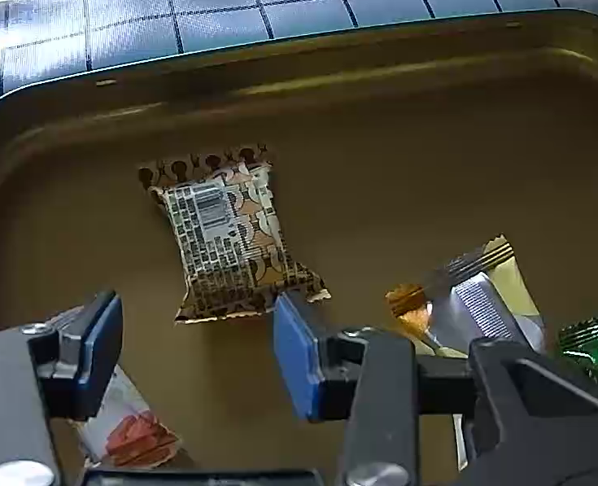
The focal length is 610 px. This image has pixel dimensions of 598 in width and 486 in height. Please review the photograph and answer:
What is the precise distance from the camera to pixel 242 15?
0.266m

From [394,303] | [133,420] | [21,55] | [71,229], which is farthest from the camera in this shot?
[21,55]

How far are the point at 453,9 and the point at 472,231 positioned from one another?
12.1cm

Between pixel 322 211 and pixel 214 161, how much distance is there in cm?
4.6

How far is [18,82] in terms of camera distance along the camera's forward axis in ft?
0.780

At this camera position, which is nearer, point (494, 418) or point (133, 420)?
point (494, 418)

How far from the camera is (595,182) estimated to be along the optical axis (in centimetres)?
24.6

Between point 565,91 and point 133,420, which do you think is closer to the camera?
point 133,420

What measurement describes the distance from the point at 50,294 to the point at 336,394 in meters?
0.149

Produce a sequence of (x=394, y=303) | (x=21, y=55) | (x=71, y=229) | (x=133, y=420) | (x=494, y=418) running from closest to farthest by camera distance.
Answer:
(x=494, y=418) → (x=133, y=420) → (x=394, y=303) → (x=71, y=229) → (x=21, y=55)

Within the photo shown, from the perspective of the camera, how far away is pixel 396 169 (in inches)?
9.57

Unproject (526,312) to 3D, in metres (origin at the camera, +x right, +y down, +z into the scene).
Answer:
(0.080, 0.026, 0.201)

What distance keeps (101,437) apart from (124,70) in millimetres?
139

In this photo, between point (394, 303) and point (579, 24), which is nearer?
point (394, 303)

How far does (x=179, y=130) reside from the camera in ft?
0.798

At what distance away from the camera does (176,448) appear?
18.5 centimetres

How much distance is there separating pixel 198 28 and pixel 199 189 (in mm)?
89

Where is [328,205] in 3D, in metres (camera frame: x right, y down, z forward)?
(0.011, -0.014, 0.234)

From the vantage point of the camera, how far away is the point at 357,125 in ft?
0.825

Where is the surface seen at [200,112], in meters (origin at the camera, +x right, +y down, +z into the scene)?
(-0.040, -0.054, 0.245)

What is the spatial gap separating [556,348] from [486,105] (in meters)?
0.114

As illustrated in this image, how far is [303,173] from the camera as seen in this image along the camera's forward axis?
0.240 metres

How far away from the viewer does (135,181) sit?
0.233m
